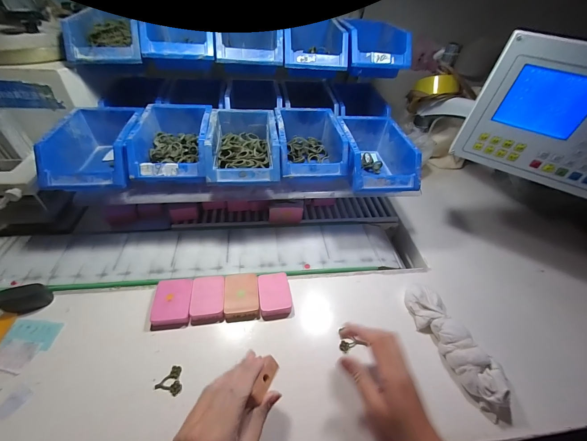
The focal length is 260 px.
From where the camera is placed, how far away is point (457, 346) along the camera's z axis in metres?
0.373

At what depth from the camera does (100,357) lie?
0.365m

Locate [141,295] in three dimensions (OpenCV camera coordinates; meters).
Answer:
(-0.250, 0.124, 0.434)

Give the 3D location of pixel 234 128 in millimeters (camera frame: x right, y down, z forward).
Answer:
(-123, -193, 552)

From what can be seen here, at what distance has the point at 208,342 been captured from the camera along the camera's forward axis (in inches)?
15.24

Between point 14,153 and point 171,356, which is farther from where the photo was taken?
point 14,153

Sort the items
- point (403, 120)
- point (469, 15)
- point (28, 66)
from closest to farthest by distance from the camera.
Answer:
1. point (28, 66)
2. point (403, 120)
3. point (469, 15)

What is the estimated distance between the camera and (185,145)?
1.708ft

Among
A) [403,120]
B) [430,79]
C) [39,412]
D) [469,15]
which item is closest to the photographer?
[39,412]

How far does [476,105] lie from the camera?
1.457 feet

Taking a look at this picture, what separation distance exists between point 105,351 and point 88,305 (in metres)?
0.088

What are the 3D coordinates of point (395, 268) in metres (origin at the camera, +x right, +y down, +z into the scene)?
(0.198, 0.092, 0.511)

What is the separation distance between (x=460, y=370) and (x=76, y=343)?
53.9 centimetres

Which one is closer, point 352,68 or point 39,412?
point 39,412

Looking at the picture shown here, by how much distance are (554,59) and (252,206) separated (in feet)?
1.810

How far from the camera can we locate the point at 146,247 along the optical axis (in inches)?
19.56

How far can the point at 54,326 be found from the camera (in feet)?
1.275

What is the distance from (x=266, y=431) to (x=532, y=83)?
60.9 cm

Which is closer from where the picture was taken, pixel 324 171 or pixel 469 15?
pixel 324 171

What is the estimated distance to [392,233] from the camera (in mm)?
605

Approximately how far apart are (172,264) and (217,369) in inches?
7.85

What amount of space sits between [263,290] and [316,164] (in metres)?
0.237

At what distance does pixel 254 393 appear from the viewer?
272mm
